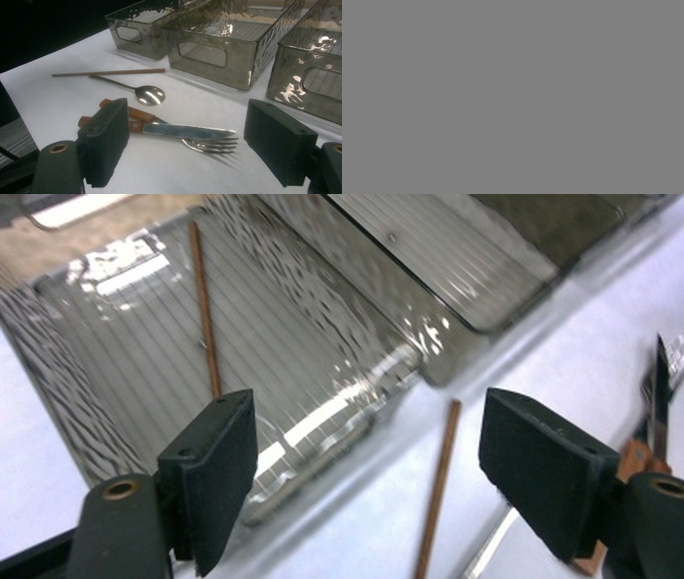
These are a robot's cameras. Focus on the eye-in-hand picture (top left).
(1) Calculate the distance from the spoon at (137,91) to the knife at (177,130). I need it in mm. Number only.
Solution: 114
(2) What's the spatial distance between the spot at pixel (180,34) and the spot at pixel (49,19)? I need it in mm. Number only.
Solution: 973
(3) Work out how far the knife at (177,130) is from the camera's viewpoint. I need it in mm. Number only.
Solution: 206
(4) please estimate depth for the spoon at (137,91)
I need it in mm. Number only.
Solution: 288
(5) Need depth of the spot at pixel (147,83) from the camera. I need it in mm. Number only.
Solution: 304
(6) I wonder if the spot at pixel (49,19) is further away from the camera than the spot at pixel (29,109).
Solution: Yes.
